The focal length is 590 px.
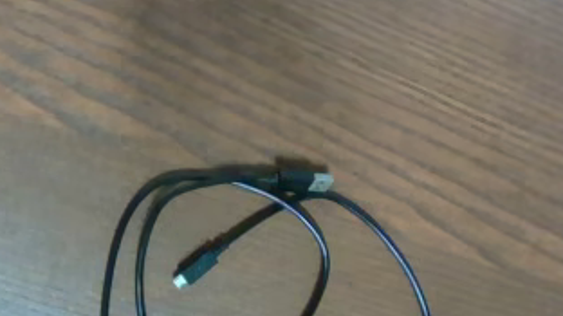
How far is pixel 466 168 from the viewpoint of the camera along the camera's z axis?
0.39 m

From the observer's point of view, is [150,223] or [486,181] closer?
[150,223]

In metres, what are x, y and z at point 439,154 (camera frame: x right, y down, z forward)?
(0.095, -0.001, 0.383)

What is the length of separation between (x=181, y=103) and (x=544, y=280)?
258 millimetres

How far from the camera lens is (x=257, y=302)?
331 millimetres

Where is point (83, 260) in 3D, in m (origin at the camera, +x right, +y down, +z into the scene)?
(-0.105, 0.055, 0.298)

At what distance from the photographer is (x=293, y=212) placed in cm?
34.2

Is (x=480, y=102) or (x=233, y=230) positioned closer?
(x=233, y=230)

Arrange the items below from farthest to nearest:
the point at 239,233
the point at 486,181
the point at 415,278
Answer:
the point at 486,181
the point at 415,278
the point at 239,233

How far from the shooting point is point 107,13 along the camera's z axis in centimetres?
31.7

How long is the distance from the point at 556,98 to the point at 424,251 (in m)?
0.14

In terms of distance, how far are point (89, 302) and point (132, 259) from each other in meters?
0.03

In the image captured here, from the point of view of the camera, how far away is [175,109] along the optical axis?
32.5 cm

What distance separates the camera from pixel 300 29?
1.174ft

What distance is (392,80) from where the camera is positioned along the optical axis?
376mm

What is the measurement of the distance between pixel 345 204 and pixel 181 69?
12.4 cm

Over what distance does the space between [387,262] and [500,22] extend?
17.2cm

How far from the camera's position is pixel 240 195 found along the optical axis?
334mm

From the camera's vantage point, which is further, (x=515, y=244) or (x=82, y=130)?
(x=515, y=244)

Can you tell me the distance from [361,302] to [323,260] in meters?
0.04

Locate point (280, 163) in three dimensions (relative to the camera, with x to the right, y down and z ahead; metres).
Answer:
(-0.002, 0.004, 0.344)

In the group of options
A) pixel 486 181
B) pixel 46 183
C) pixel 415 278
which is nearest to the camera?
pixel 46 183

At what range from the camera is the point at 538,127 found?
1.349ft
